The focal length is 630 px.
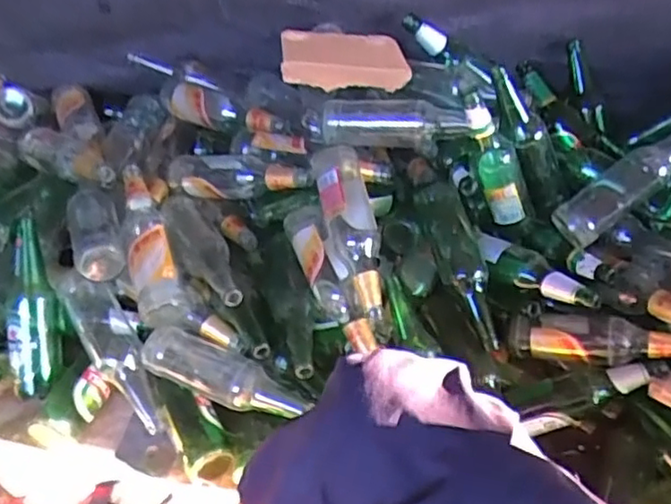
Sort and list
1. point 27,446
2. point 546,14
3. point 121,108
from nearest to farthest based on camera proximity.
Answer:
point 27,446
point 546,14
point 121,108

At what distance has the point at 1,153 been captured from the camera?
110.3 cm

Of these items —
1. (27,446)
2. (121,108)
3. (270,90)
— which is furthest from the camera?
(121,108)

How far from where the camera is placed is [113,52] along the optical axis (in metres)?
1.166

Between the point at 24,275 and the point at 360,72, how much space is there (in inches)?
22.97

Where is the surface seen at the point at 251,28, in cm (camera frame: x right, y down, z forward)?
(-15.2, -40.6, 115.0)

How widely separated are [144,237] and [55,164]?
0.776ft

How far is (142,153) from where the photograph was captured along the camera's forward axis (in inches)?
41.86

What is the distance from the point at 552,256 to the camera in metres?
0.965

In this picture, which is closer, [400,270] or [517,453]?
[517,453]

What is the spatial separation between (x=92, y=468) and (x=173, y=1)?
738mm

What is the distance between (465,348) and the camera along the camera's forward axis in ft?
3.256

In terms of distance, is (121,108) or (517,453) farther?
(121,108)

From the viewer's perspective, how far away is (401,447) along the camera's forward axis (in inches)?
16.49

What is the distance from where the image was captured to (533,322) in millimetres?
903

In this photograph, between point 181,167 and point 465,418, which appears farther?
point 181,167

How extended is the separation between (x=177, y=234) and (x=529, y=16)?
2.142 feet

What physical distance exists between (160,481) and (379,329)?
361 mm

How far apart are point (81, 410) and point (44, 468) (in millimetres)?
90

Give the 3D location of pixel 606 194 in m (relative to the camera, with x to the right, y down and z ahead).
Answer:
(0.411, -0.087, 0.935)

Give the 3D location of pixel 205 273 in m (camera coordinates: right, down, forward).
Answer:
(-0.184, 0.031, 0.901)

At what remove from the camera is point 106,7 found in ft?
3.584

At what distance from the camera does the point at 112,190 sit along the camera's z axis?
0.986m
